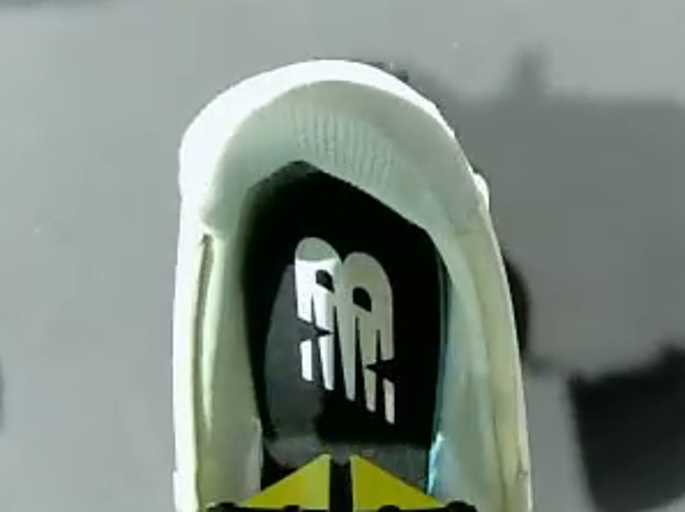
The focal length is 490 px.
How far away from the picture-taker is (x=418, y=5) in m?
0.181

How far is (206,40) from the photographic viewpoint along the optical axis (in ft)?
0.617

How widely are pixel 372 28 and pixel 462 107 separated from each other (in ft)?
0.159

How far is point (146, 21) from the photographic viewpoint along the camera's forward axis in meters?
0.190

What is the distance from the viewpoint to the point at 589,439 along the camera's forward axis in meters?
0.178

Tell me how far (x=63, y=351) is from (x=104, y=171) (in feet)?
0.275

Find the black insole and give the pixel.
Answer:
(347, 319)

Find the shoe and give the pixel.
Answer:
(324, 104)

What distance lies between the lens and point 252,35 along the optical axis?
18.7 centimetres

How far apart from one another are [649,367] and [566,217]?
7.6 centimetres

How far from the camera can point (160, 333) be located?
19.2 centimetres

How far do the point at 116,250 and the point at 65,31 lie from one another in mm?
116

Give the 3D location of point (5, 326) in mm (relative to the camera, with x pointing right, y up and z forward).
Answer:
(-168, -32, 199)

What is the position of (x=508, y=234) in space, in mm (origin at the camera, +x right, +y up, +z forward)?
(63, 9, 180)

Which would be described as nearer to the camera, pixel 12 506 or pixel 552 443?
pixel 552 443

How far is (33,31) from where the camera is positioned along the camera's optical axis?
19.6 centimetres

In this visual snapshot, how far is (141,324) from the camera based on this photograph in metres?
0.193

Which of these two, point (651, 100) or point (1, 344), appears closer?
point (651, 100)

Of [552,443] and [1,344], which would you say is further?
[1,344]
